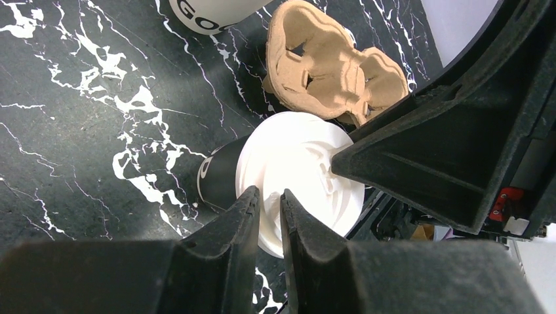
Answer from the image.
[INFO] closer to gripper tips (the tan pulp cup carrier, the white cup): The white cup
